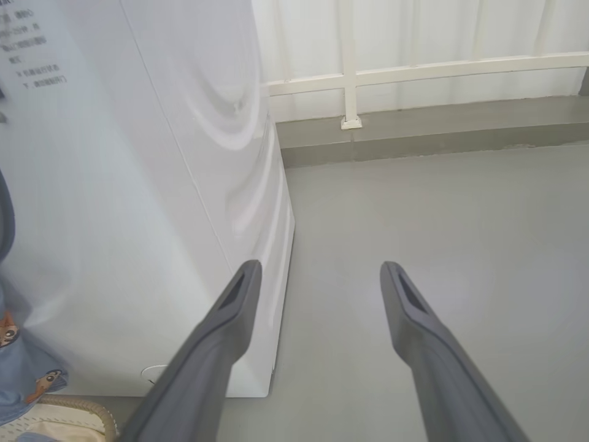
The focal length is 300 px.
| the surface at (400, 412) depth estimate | 39.0 centimetres. |
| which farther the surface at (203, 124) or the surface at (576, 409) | The surface at (576, 409). |
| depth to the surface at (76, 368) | 40.3 centimetres. |
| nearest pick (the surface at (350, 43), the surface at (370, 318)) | The surface at (370, 318). |
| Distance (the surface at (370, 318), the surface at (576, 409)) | 29.2 centimetres. |
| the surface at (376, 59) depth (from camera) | 85.7 centimetres. |
